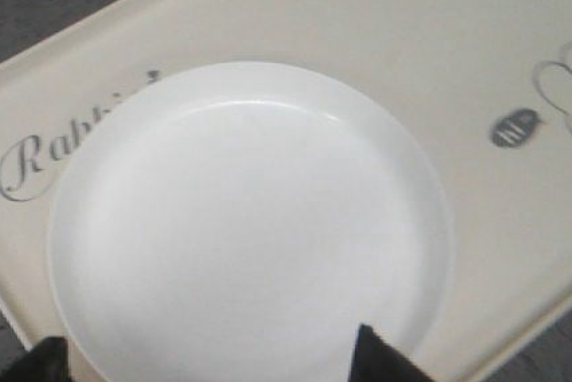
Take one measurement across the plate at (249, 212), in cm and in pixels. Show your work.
True size ≈ 18.4 cm
Opposite edges: (97, 371), (396, 120)
Size in pixels = √((396 - 97)² + (371 - 120)²) = 390 px
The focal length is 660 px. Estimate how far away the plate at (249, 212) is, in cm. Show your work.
Distance from the camera = focal length × true size / size in pixels = 660 × 18.4 / 390 = 31.1 cm
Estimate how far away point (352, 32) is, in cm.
36.6
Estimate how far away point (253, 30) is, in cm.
36.4
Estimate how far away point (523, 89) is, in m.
0.357
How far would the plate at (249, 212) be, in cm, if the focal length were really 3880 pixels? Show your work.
Distance from the camera = focal length × true size / size in pixels = 3880 × 18.4 / 390 = 183.1 cm
